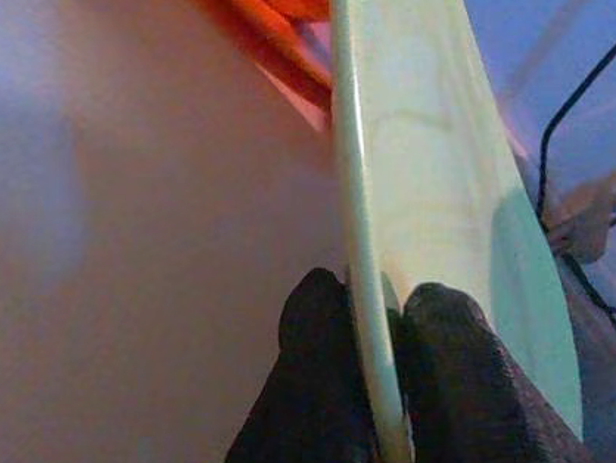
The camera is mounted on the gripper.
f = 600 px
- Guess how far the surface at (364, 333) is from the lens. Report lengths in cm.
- Depth: 7 centimetres.
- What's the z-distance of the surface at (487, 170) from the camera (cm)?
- About 20 centimetres from the camera.
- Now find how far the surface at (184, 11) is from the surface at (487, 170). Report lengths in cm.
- 13 centimetres or so.
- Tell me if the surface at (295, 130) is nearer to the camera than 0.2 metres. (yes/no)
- No
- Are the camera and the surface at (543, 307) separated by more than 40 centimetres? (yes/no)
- No
